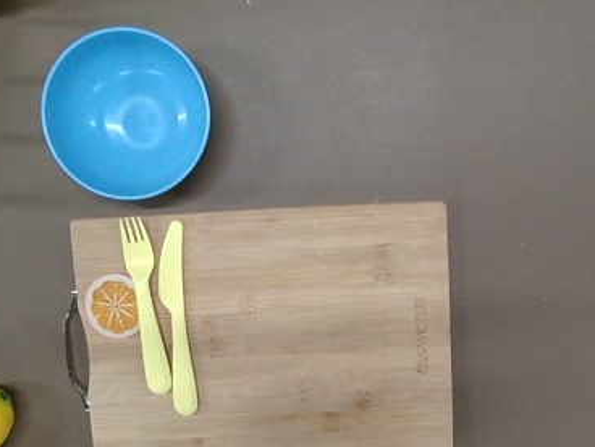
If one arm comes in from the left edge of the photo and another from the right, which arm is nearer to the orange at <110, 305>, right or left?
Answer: left
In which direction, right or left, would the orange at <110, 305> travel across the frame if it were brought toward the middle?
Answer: right
